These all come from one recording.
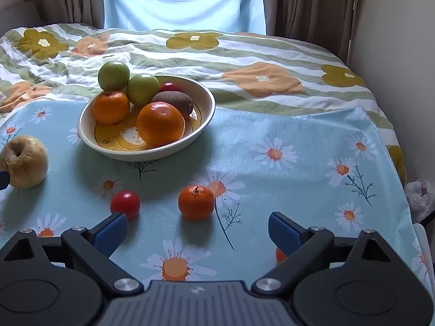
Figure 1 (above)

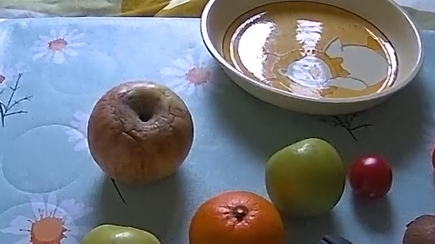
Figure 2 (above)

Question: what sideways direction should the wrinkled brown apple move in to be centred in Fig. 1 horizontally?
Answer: right

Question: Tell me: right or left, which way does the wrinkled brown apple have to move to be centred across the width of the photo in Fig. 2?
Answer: right

